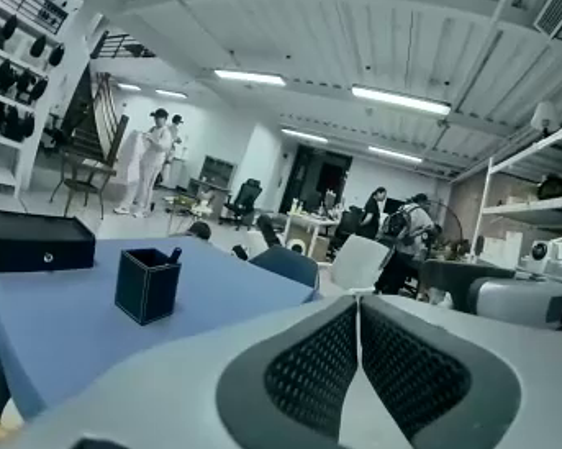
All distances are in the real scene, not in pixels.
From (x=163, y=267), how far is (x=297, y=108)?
15.908 ft

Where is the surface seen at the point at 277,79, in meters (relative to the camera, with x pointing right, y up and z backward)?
(-0.124, 1.878, -2.940)

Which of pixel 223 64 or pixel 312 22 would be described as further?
pixel 223 64

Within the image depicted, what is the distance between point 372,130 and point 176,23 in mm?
3858

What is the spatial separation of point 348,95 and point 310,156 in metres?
1.629

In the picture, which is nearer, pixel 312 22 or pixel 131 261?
pixel 131 261

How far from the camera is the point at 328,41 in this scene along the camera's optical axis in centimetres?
234.4

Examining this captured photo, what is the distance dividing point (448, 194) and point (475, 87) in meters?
2.442

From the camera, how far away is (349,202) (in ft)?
15.208

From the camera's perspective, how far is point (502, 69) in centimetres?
147.5

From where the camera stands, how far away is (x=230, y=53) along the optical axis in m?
3.299

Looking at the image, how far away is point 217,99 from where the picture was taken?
504.4 cm

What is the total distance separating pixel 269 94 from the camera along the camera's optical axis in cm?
437.5

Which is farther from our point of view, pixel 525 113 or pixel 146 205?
pixel 146 205

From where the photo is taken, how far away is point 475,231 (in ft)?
6.153

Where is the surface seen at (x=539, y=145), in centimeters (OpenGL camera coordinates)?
(161.7, 44.9, -95.7)

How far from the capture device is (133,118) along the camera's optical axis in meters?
5.726

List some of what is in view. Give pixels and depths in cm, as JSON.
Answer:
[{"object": "pen holder", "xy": [146, 284], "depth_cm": 47.1}]
